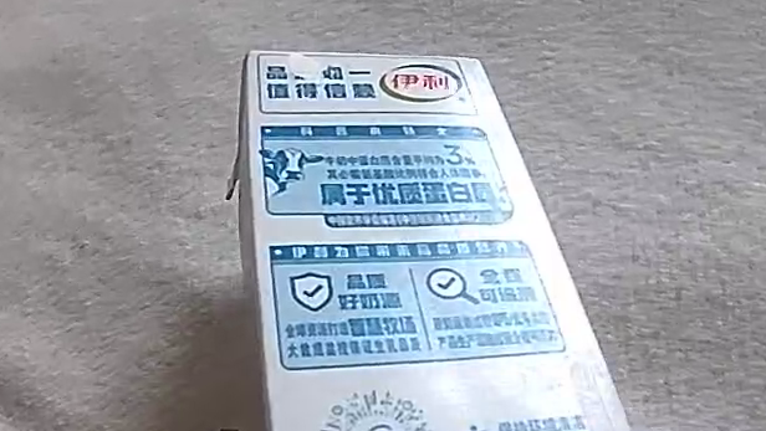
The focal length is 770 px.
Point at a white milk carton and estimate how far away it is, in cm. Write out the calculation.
Location: (425, 344)
Opposite edges: (261, 359), (585, 313)
Size in pixels = √((585 − 261)² + (359 − 313)²) = 327 px
Actual size ≈ 4.8 cm
Distance = focal length × actual size ÷ size in pixels = 770 × 4.8 ÷ 327 = 11.3 cm
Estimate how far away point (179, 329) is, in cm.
17.7
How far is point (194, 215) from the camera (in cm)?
19.0
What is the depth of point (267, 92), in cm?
12.5
